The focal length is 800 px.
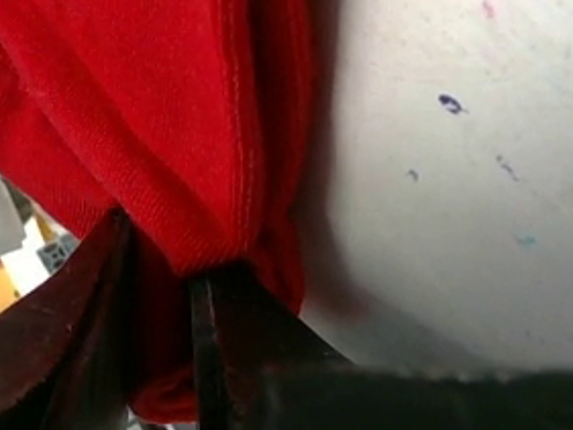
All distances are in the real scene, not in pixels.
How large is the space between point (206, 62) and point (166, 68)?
0.011 m

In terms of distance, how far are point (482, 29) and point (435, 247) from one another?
3.0 cm

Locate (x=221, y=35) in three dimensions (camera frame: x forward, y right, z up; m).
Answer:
(0.075, -0.006, 0.017)

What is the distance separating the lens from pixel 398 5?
62mm

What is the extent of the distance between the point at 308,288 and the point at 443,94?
0.211 ft

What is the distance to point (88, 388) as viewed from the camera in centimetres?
8.7

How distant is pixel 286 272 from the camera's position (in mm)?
115

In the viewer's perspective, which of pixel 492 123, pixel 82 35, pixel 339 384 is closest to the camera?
pixel 339 384

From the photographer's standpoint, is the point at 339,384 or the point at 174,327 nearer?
the point at 339,384

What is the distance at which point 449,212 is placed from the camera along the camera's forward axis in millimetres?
74

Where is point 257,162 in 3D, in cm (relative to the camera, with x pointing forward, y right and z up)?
(8.9, -0.3, 0.6)

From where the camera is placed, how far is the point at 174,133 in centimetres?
9.6

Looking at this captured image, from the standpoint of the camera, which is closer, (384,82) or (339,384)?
(339,384)

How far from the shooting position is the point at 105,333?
100mm

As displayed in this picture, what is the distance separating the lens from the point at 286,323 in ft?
0.308

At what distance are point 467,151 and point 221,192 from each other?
1.45 inches

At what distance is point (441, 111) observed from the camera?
6.6 cm

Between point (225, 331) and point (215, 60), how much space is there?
31mm

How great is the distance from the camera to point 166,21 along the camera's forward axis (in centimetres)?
8.5

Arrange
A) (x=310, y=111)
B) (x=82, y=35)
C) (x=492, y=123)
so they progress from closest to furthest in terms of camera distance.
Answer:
(x=492, y=123) → (x=310, y=111) → (x=82, y=35)

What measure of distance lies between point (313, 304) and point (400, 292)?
0.035m

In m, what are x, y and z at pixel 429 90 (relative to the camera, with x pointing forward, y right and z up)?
(0.066, 0.011, 0.010)

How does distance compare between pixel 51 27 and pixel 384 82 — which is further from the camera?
pixel 51 27
